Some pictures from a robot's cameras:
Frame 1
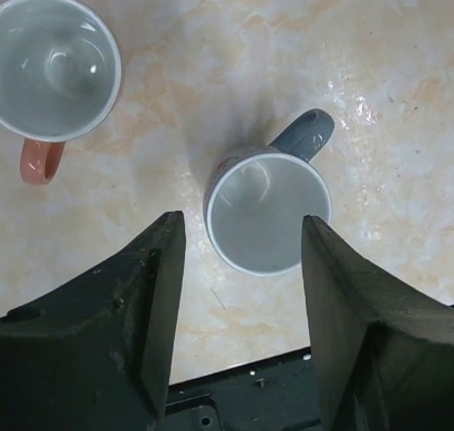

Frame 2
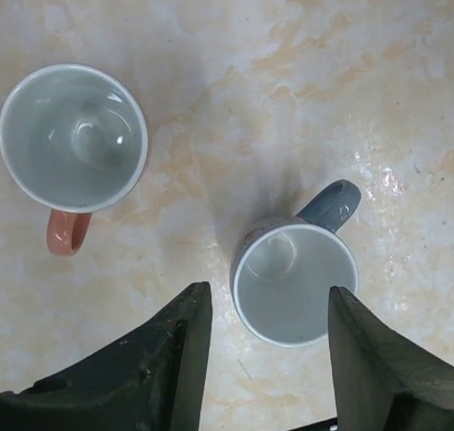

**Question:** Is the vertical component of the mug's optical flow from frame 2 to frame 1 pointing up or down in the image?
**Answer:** up

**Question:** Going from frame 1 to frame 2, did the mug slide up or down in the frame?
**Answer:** down

